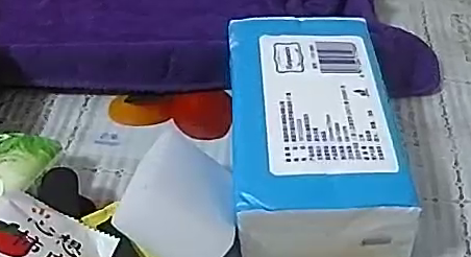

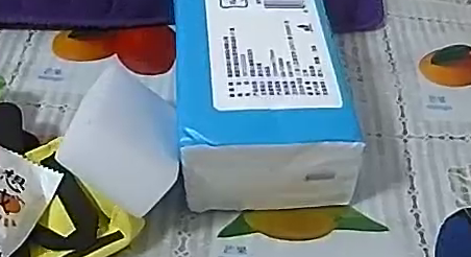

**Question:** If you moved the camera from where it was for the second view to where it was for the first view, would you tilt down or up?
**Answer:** up

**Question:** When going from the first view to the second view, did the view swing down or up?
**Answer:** down

